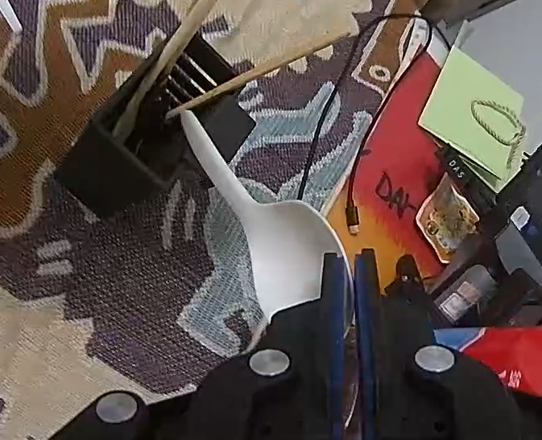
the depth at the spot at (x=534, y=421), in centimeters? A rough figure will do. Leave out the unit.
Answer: 7
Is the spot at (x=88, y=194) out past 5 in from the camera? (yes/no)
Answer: yes
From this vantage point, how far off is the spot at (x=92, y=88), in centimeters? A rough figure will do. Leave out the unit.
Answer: 32
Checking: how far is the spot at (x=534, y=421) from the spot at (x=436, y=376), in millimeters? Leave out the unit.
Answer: 19
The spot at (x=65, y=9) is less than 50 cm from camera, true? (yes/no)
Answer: yes
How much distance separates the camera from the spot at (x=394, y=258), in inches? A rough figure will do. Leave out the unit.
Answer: 18
